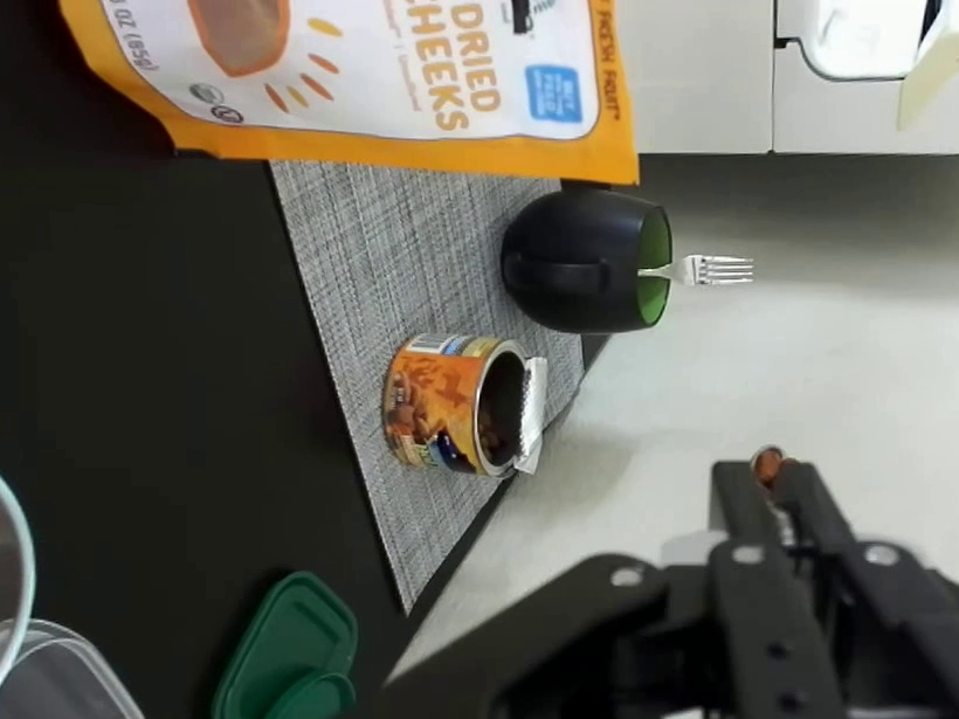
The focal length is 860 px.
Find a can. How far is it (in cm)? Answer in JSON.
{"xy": [435, 402], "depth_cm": 48.7}
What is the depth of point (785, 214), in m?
1.078
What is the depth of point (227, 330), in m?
0.382
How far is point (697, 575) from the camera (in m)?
0.131
